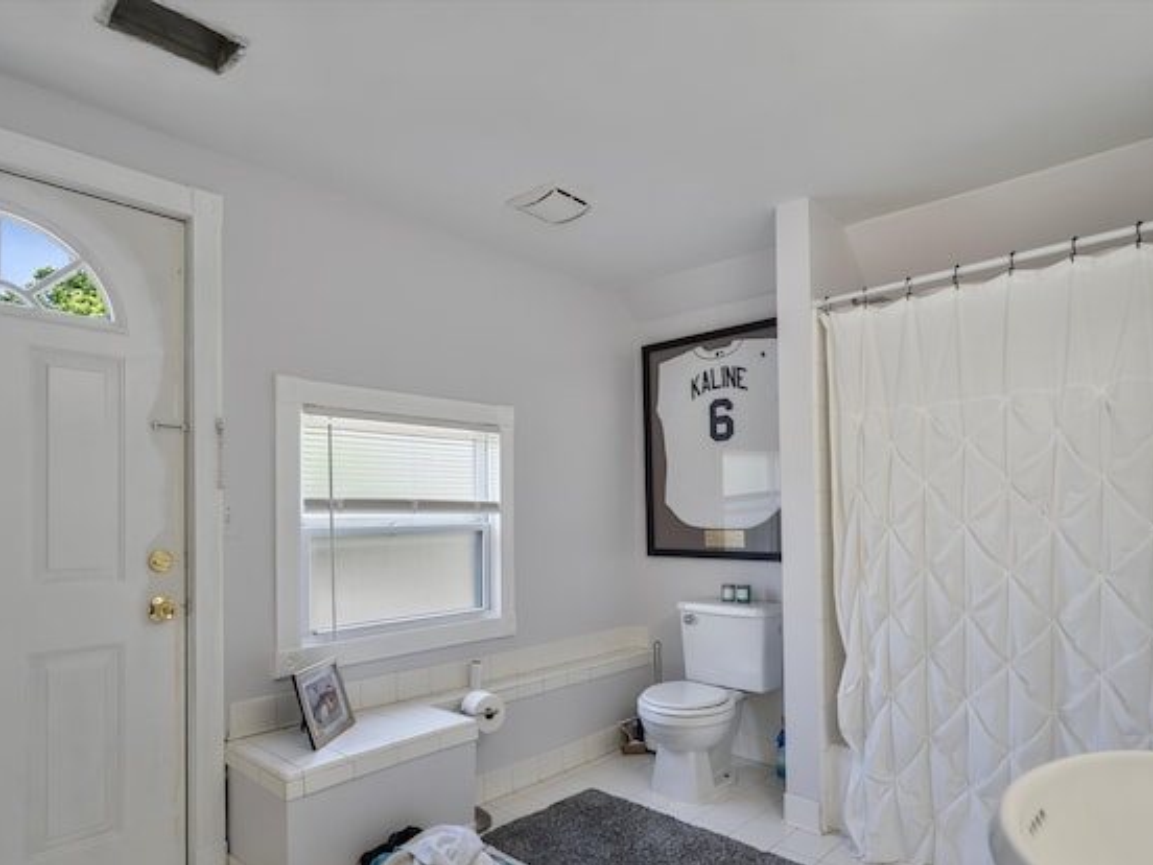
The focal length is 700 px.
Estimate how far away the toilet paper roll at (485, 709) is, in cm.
271.3
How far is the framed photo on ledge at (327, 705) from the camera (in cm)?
223.8
